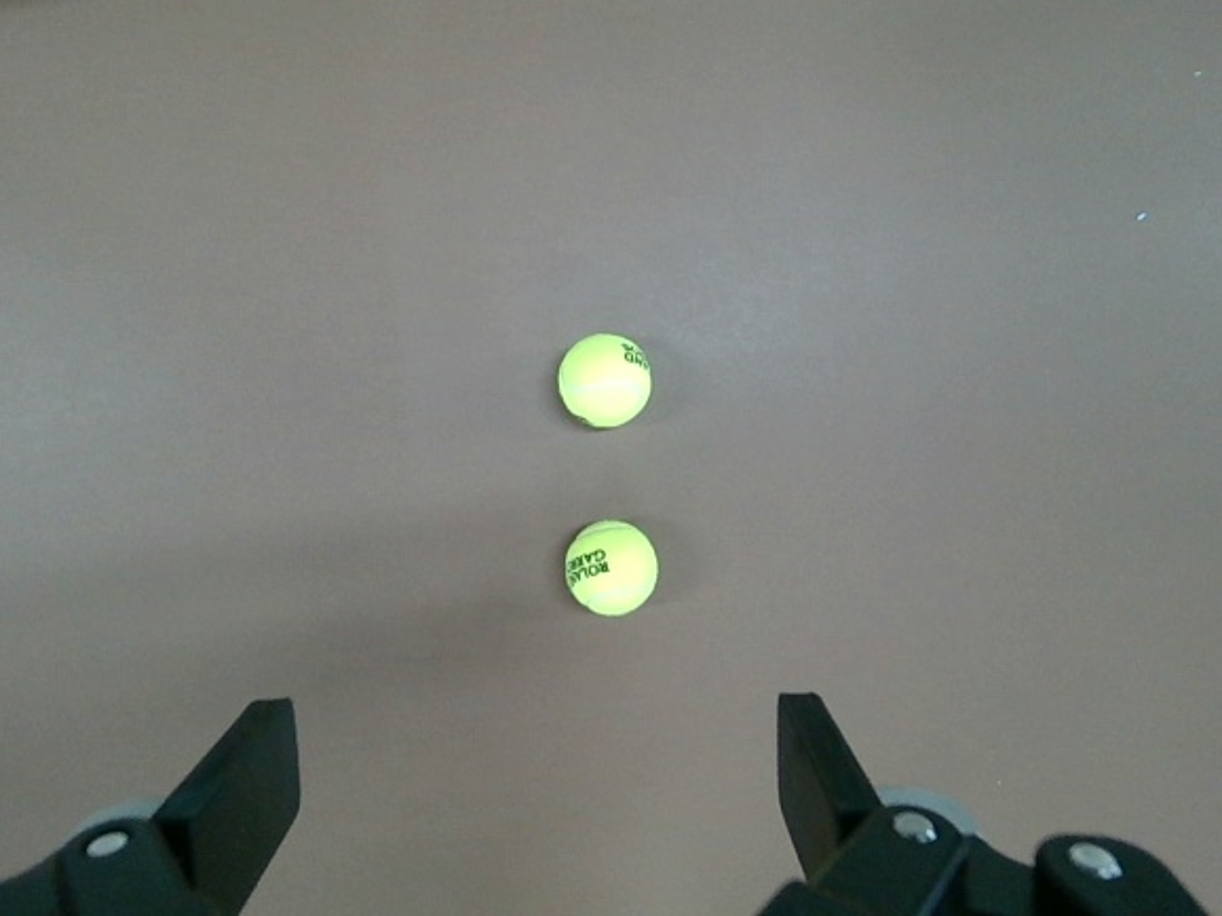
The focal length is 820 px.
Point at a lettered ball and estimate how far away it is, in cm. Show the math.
Location: (613, 564)
Opposite edges: (577, 535), (644, 602)
Apparent size = sqrt((644 - 577)^2 + (602 - 535)^2) = 95 px
Real size ≈ 6.7 cm
Distance from the camera = focal length * real size / apparent size = 820 * 6.7 / 95 = 57.8 cm
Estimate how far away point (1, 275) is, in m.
0.618
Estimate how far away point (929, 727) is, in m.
0.639
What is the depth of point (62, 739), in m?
0.620
